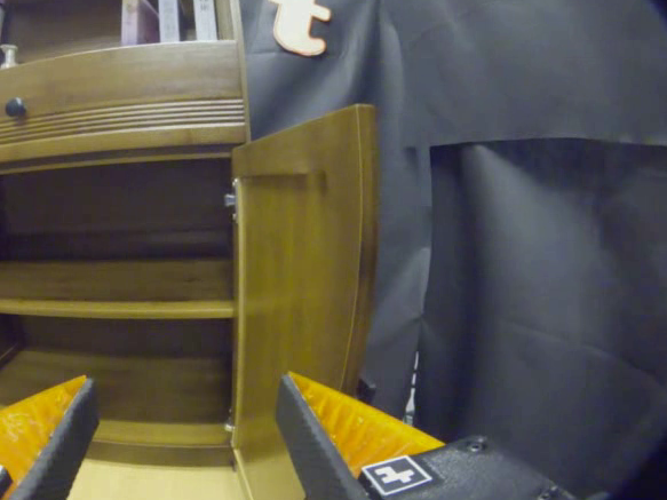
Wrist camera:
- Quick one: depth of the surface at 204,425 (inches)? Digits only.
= 21.5
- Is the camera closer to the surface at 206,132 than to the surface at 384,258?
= Yes.
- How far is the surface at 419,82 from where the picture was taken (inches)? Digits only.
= 38.5
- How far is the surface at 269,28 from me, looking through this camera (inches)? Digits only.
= 34.9
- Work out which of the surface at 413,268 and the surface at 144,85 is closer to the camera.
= surface at 144,85
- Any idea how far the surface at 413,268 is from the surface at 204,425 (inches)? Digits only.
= 31.8
